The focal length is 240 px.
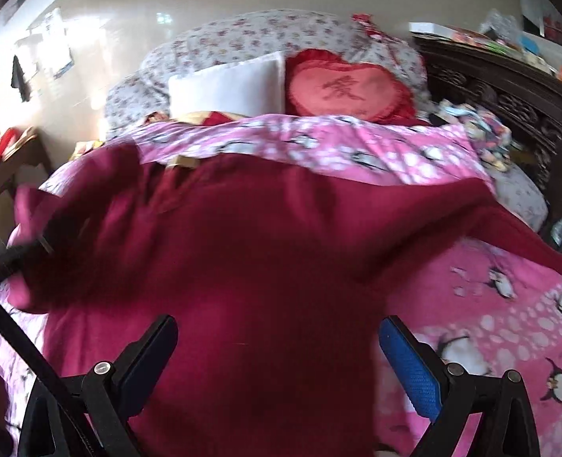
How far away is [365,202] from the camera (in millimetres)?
213

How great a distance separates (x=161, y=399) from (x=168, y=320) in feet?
0.303

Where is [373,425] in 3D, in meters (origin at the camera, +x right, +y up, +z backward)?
(0.060, -0.124, -0.109)

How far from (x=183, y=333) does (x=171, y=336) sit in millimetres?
73

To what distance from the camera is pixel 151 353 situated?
7.6 centimetres

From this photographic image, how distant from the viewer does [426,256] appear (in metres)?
0.189

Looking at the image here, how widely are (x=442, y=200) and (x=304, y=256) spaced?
13.8 cm

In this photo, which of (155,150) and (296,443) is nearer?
(296,443)

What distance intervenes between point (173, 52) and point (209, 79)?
10.15 inches

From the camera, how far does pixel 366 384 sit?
0.420 ft

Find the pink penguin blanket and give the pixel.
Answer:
(513, 329)

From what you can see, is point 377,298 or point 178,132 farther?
point 178,132

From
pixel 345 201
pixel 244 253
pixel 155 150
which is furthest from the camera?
pixel 155 150

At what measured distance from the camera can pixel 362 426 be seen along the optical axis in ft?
0.355

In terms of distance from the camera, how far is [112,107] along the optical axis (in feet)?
2.485

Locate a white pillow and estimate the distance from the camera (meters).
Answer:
(228,85), 0.654 meters

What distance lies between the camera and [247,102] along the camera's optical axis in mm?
659

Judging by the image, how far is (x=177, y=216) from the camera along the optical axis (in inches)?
8.89

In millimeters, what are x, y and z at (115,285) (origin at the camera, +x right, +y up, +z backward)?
(-165, -54, -197)
